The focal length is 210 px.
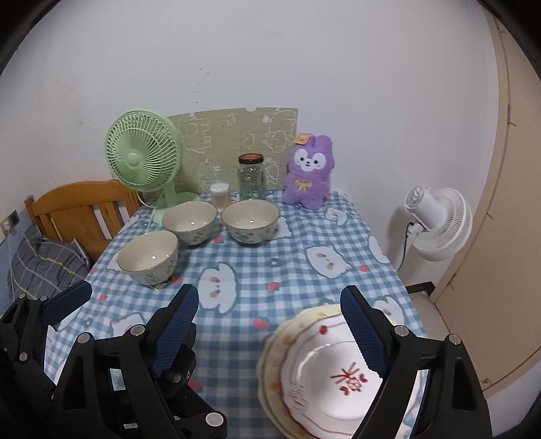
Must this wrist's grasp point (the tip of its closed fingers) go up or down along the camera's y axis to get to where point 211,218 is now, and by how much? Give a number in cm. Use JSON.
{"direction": "up", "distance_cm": 6.8}

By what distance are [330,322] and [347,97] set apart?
24.34 inches

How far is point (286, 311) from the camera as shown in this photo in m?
0.320

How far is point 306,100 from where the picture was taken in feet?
1.719

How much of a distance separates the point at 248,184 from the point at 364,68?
534 millimetres

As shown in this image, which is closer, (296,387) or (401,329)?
(401,329)

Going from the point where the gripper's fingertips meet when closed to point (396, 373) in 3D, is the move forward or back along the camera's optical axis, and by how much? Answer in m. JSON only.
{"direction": "back", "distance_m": 0.082}

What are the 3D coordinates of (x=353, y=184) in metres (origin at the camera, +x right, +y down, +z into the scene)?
(0.300, -0.171, 0.687)

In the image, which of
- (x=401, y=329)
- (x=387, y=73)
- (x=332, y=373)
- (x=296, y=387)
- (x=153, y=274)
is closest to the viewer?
(x=401, y=329)

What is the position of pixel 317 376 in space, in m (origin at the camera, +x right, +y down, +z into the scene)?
(0.060, 0.181, 0.211)

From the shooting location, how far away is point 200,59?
1.399 ft

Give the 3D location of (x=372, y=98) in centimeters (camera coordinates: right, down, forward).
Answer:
(33.4, -43.0, 50.8)

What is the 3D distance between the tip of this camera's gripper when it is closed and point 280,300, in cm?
22.3

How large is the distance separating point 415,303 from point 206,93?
1.570 meters

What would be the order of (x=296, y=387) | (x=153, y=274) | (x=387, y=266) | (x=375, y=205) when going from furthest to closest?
(x=375, y=205) → (x=387, y=266) → (x=153, y=274) → (x=296, y=387)

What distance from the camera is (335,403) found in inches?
7.15

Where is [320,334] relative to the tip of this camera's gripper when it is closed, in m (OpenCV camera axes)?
(0.065, 0.095, 0.111)

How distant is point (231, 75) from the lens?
0.470 metres

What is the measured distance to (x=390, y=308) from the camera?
1.009 feet

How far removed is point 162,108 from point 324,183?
1.816 ft

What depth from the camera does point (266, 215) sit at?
476mm

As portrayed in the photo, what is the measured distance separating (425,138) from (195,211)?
842mm

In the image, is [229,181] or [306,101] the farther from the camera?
[229,181]

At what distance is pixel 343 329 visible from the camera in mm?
248

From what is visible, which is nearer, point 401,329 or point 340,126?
point 401,329

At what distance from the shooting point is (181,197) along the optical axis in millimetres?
622

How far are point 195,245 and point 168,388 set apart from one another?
1.369ft
